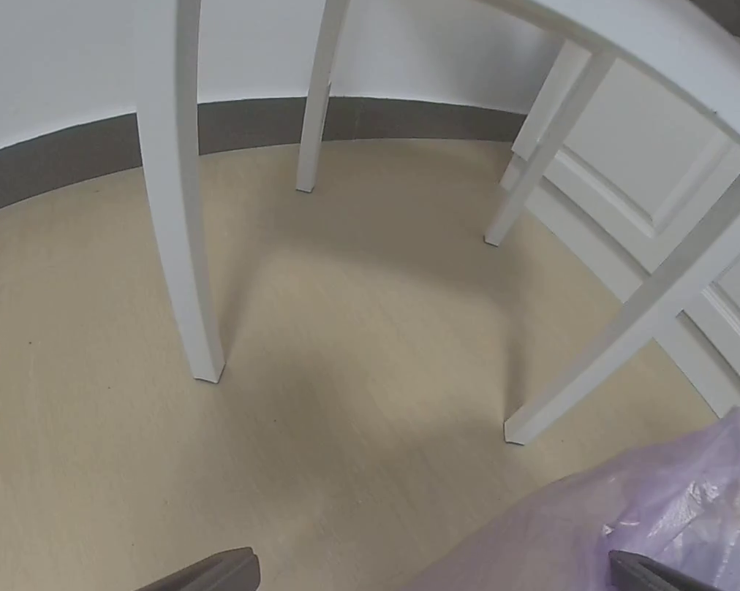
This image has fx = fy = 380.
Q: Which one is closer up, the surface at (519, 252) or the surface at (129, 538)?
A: surface at (129, 538)
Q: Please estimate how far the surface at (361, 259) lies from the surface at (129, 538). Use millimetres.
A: 412
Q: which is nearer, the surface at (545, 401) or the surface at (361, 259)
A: surface at (545, 401)
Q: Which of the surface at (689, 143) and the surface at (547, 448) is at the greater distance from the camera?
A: surface at (689, 143)
